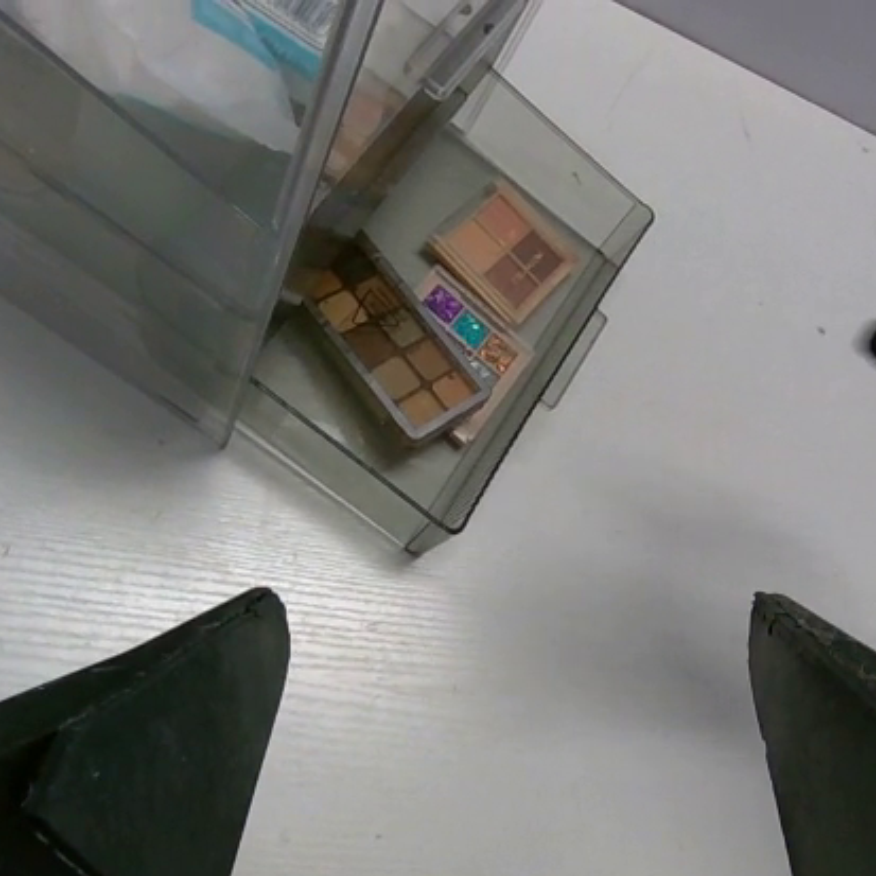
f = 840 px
gripper has to go right for the drawer seen at (338, 471)?
A: Yes
B: No
B
Estimate how much forward motion is left before the fingertips draw even with the drawer seen at (338, 471).
A: 0.169 m
B: 0.260 m
A
